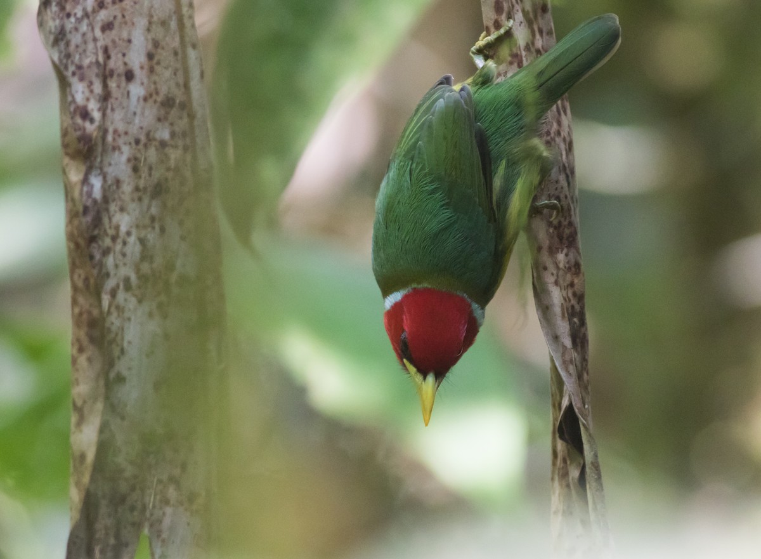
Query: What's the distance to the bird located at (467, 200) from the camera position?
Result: 39.8 cm
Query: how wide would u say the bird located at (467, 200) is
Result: 4.8 cm
